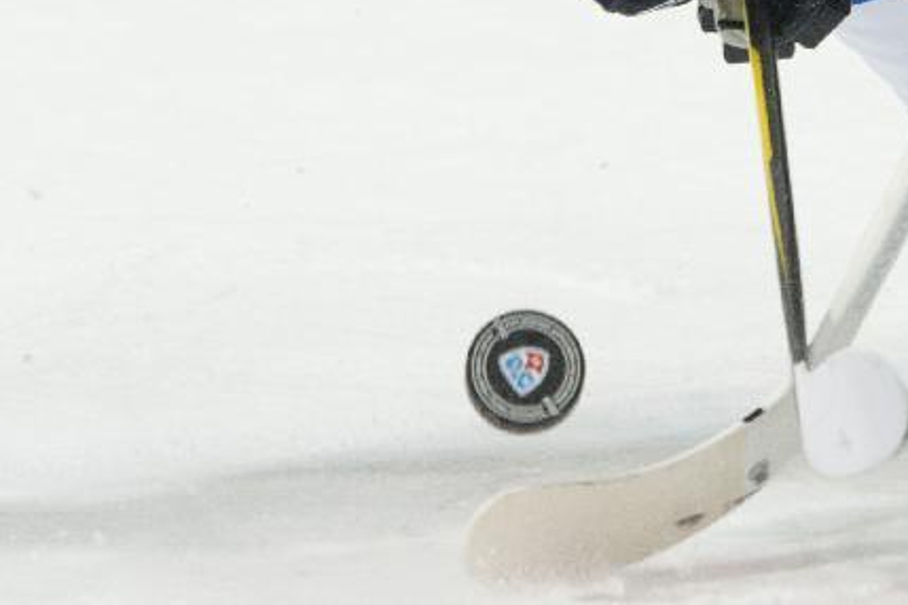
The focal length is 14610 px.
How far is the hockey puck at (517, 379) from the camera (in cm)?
888.2
